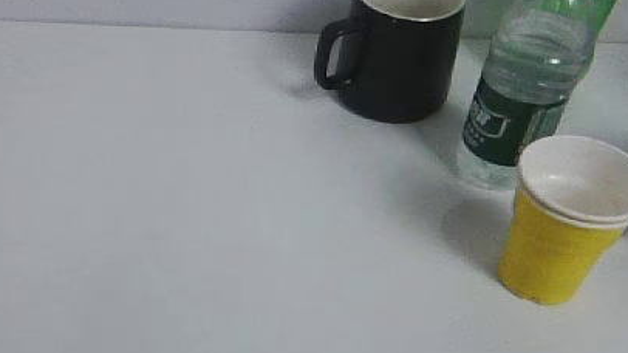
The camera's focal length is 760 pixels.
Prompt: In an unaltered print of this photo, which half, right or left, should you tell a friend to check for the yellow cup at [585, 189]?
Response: right

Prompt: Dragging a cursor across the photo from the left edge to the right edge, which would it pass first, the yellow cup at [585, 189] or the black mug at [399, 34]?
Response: the black mug

